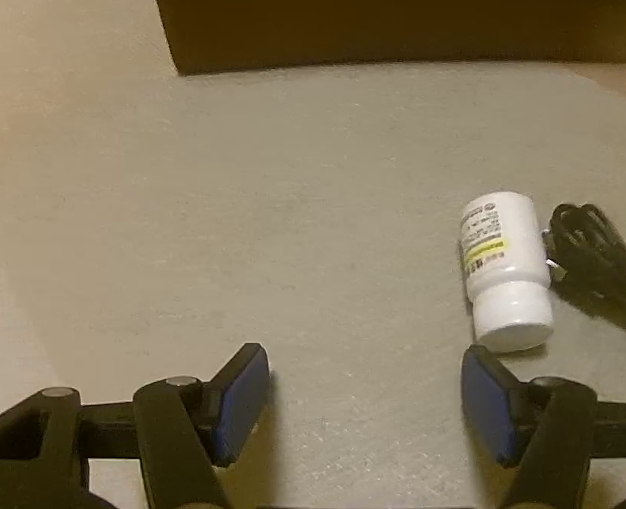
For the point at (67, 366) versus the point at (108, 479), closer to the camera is the point at (108, 479).
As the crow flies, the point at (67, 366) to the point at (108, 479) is 1.8in.
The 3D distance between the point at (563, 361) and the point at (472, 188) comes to 3.1in.
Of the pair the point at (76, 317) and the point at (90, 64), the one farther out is the point at (90, 64).
